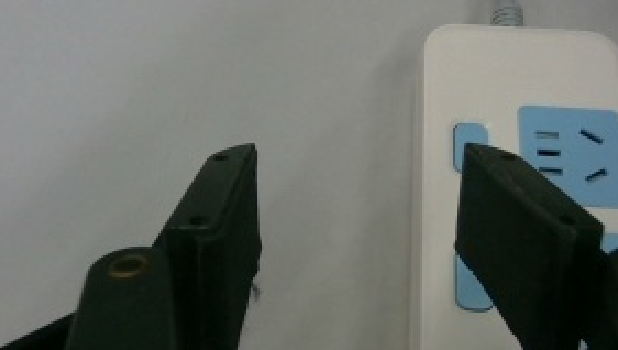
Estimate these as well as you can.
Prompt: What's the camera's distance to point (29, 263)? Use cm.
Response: 18.5cm

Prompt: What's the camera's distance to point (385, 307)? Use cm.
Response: 17.1cm

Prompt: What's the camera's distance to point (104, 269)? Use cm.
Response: 6.9cm

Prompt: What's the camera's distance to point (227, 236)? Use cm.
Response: 7.5cm

